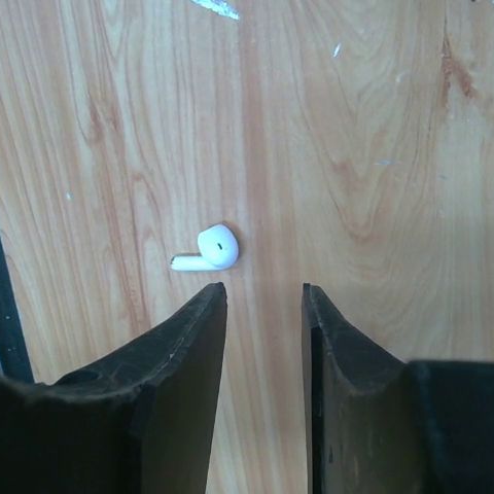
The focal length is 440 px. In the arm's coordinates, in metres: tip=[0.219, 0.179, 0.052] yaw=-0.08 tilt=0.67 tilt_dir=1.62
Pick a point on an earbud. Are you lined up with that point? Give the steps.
Earbud: at (217, 244)
Going straight down, the gripper lands at: (272, 266)
Offset right in the image ~ -0.021 m
Offset up in the image ~ 0.011 m
Image right, in the arm's axes = (cos(yaw), sin(yaw)) = (cos(-0.08), sin(-0.08)) = (0.997, -0.080)
Image up, in the arm's axes = (-sin(yaw), cos(yaw)) = (0.080, 0.997)
Move = offset right * image right + offset up * image up = -0.021 * (0.997, -0.080) + 0.011 * (0.080, 0.997) = (-0.020, 0.013) m
Target = tip + move = (0.219, 0.179) + (-0.020, 0.013) = (0.199, 0.192) m
Length of the move = sqrt((-0.020)**2 + 0.013**2) = 0.024 m
Lined up (within 0.02 m)? 0.024 >= 0.02, so no
